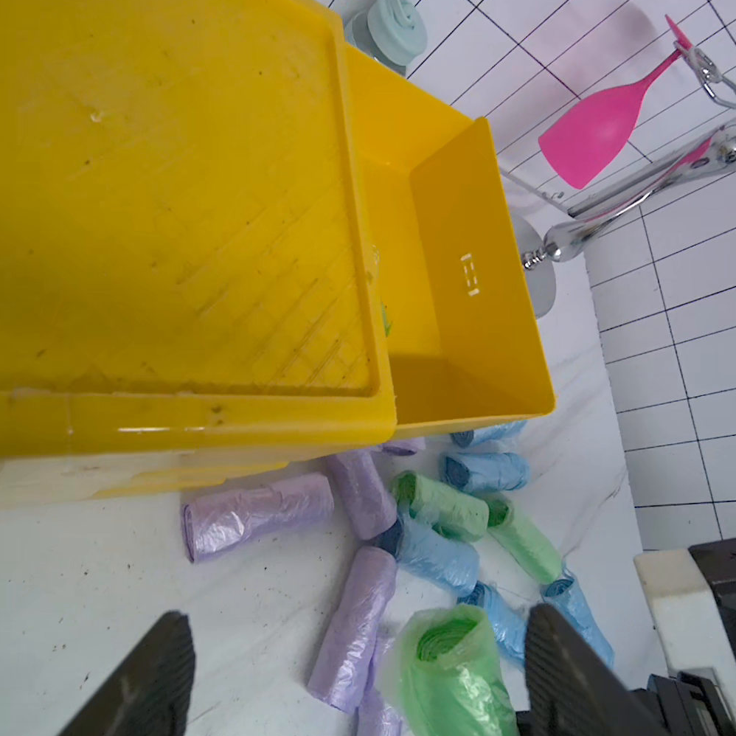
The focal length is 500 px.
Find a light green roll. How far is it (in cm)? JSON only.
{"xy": [443, 682], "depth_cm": 20.8}
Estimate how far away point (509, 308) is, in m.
0.305
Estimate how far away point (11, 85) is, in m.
0.133
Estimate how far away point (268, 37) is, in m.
0.199
